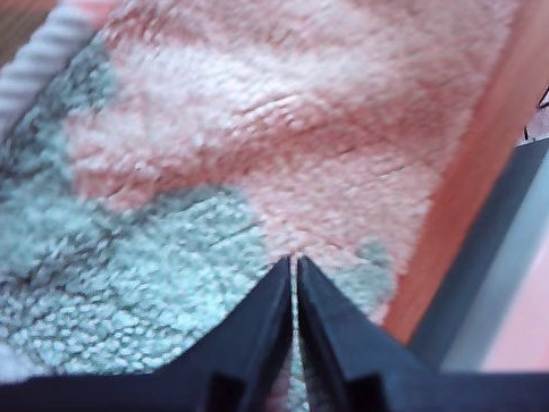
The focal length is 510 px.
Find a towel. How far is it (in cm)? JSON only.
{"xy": [270, 103], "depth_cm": 16.4}
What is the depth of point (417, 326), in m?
0.187
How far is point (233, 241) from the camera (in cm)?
16.4
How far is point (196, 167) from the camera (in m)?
0.158
